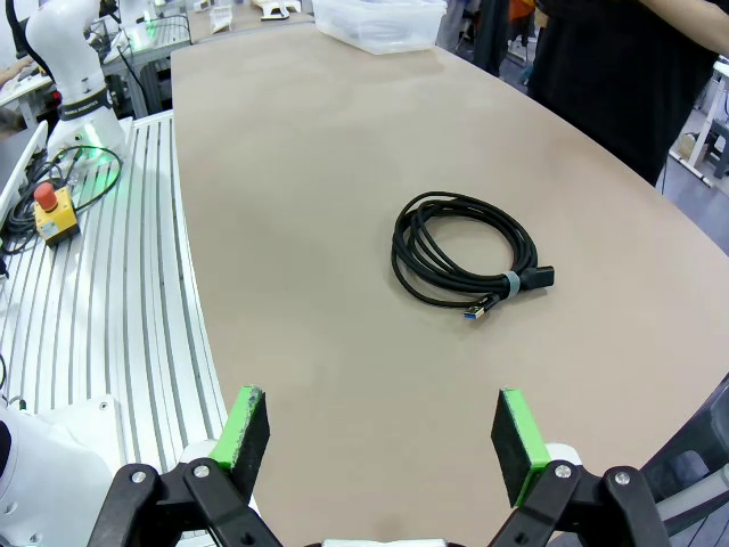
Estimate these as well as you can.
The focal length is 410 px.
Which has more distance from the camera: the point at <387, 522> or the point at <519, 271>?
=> The point at <519, 271> is the more distant one.
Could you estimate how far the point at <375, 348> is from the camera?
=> That's 12.1 inches.
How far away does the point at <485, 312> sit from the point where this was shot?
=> Approximately 12.5 inches.
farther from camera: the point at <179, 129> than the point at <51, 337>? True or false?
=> true
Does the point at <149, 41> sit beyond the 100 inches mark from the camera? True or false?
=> false
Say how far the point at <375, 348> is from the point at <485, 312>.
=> It's about 3.6 inches.
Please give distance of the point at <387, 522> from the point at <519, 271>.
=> Roughly 8.9 inches in a straight line.
